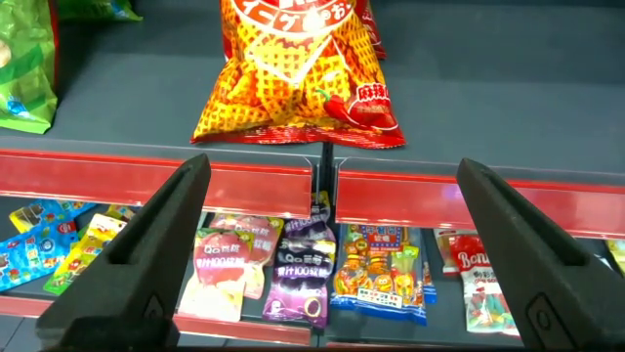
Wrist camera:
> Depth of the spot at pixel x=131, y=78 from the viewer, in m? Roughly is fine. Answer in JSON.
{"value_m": 0.30}
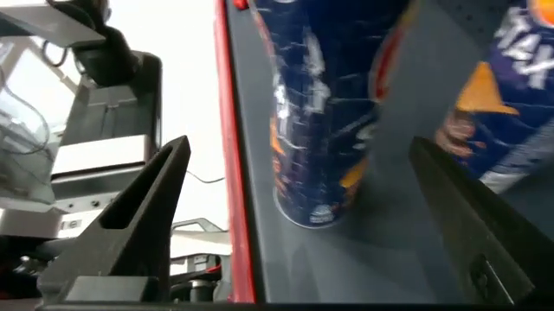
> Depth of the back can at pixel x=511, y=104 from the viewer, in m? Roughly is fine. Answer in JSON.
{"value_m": 0.15}
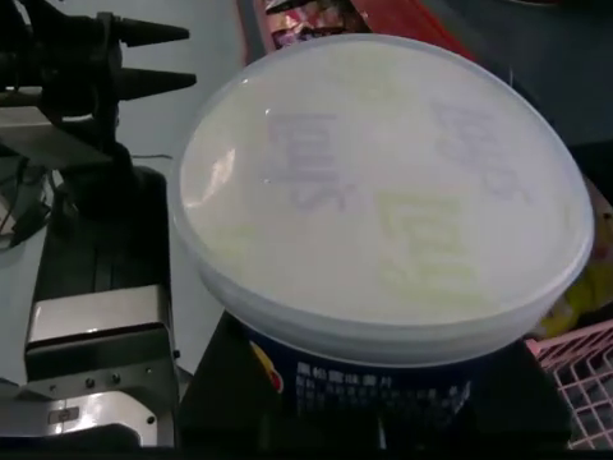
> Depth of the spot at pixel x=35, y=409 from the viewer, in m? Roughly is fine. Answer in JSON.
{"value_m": 0.38}
